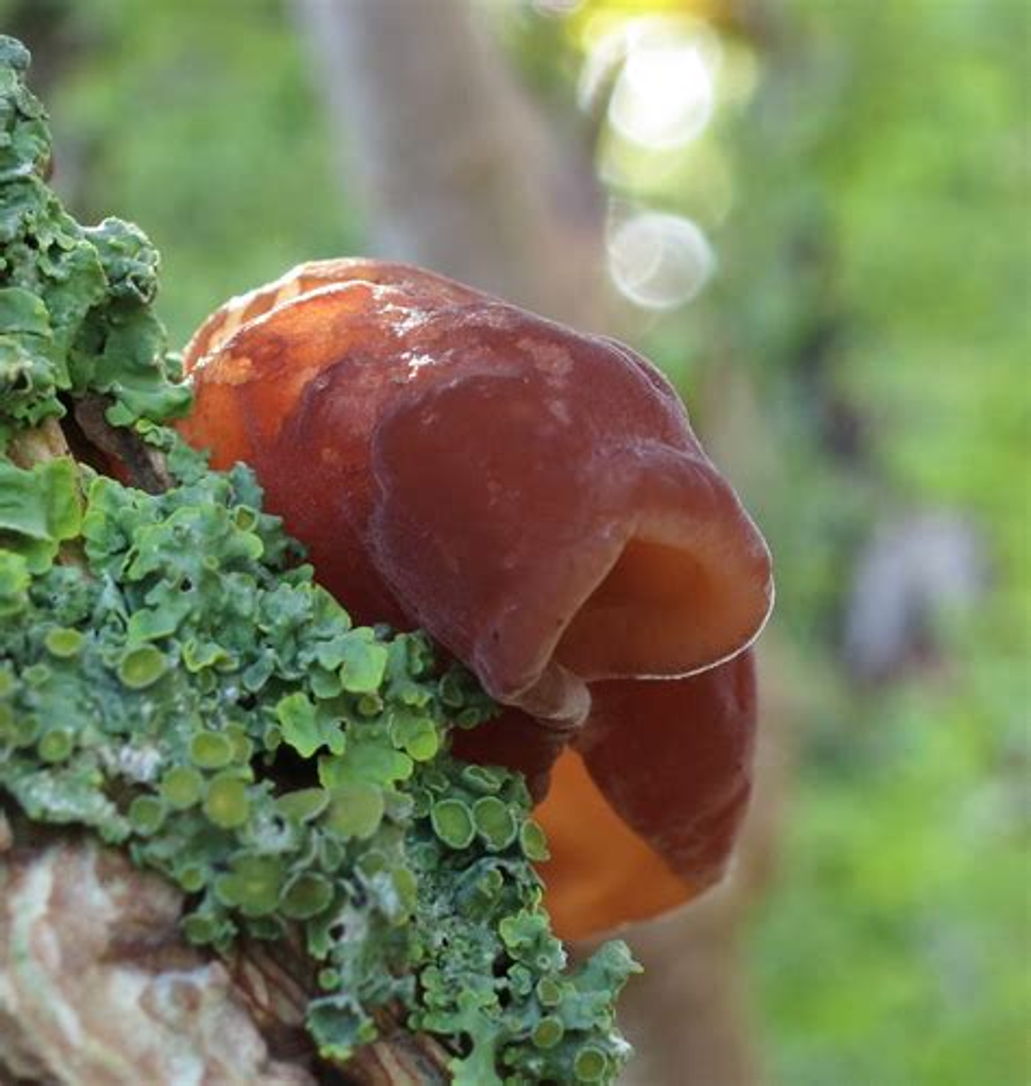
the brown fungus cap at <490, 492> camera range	12.0 cm.
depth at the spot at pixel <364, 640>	12.1 cm.
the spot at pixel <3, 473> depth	11.8 cm.
